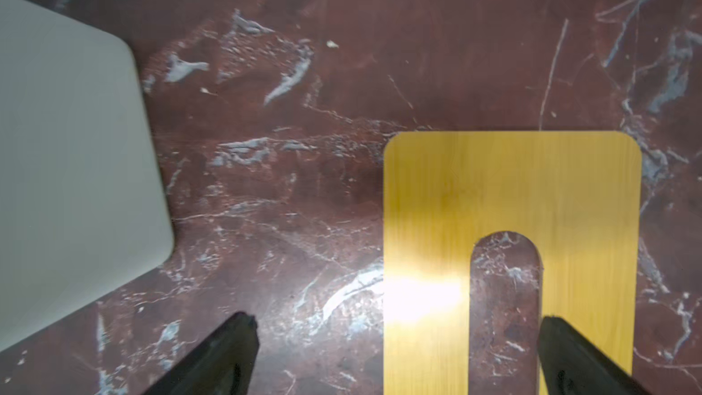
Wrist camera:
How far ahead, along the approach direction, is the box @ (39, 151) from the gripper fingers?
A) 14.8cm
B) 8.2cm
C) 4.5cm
C)
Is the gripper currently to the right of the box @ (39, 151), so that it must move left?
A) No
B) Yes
B)
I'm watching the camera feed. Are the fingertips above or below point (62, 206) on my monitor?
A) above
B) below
B)
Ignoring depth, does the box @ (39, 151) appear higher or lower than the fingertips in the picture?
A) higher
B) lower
A)
